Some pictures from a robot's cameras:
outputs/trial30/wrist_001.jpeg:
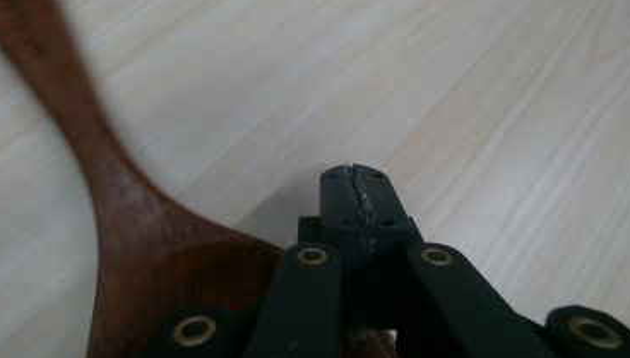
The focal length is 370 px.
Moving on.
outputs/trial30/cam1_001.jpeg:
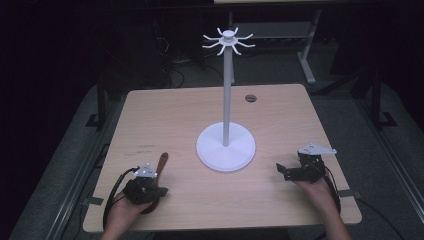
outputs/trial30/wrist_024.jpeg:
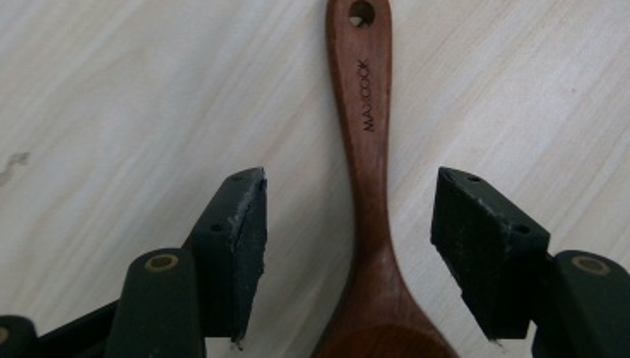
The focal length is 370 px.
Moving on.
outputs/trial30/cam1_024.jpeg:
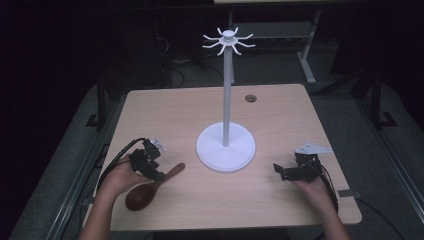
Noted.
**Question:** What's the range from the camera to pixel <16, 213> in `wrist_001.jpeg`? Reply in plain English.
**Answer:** Roughly 10.3cm from the viewpoint.

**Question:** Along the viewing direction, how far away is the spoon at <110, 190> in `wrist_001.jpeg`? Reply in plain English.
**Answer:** Maybe 9.0cm.

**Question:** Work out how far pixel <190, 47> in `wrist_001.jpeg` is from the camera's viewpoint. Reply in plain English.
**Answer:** Approximately 12.5cm.

